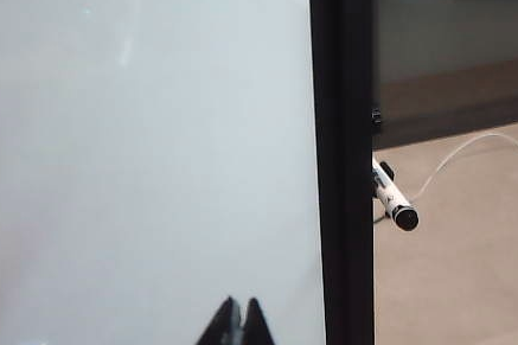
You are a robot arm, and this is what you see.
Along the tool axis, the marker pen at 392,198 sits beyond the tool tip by 21.2 cm.
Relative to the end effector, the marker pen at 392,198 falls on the right.
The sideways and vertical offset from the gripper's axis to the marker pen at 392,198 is 7.2 cm right and 16.5 cm down.
